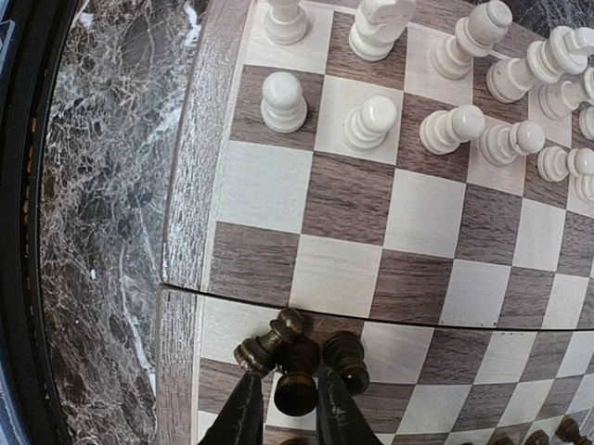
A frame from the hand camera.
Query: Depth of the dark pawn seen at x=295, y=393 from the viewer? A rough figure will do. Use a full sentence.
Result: In this image, the depth of the dark pawn seen at x=295, y=393 is roughly 9 cm.
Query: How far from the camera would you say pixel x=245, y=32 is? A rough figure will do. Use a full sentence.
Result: Along the camera's viewing axis, pixel x=245, y=32 is 11 cm out.
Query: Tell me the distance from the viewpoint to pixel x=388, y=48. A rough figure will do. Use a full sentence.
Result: The camera sees pixel x=388, y=48 at a depth of 10 cm.
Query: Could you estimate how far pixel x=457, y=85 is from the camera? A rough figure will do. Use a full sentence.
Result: Pixel x=457, y=85 has a depth from the camera of 11 cm.
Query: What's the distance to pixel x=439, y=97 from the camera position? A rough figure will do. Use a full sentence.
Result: In this image, the depth of pixel x=439, y=97 is roughly 11 cm.
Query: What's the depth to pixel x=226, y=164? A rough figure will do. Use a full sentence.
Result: From the viewpoint of this photo, pixel x=226, y=164 is 11 cm away.
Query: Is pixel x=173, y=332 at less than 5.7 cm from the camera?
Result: No.
